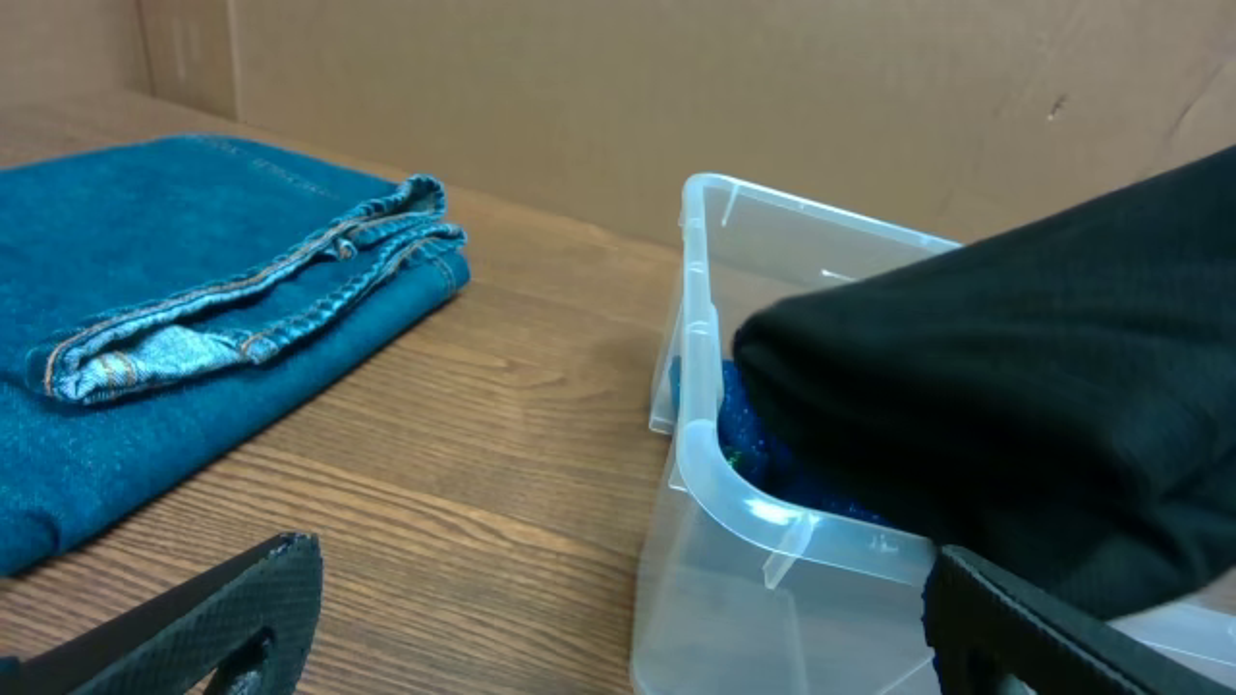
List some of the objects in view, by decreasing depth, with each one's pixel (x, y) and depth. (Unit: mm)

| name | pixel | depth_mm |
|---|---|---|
| dark blue fabric | [163, 304] | 276 |
| clear plastic bin | [742, 589] | 178 |

